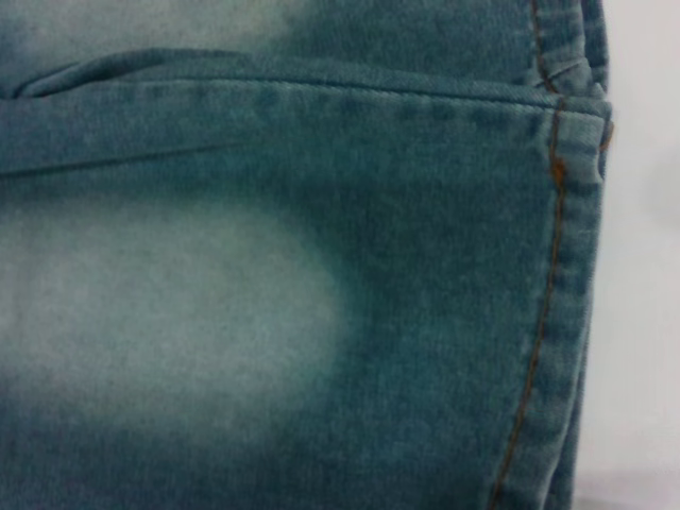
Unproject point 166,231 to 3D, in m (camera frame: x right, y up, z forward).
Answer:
(-0.074, 0.010, 0.263)

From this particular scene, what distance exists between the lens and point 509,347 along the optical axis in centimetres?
21.5

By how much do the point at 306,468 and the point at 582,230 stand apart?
0.408 ft

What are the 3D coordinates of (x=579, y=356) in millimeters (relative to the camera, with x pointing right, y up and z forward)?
(74, -32, 207)

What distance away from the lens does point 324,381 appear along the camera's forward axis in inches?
9.06

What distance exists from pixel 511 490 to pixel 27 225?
223mm

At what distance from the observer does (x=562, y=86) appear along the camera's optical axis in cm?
22.6

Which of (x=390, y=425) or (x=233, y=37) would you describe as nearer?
(x=390, y=425)

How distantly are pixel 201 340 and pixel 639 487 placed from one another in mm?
158

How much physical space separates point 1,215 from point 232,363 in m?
0.131

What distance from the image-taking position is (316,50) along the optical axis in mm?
266

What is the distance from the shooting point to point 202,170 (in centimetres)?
26.5

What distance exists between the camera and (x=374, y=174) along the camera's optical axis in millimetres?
243

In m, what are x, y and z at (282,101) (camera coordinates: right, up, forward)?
(-0.024, 0.056, 0.232)

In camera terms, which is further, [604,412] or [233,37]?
[233,37]

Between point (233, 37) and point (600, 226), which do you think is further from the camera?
point (233, 37)

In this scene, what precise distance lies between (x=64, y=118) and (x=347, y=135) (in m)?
0.110

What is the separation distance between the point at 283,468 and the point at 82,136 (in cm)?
14.5

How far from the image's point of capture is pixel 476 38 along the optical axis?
0.248 metres

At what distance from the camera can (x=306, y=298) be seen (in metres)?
0.240

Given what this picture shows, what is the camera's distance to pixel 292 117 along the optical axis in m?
0.234
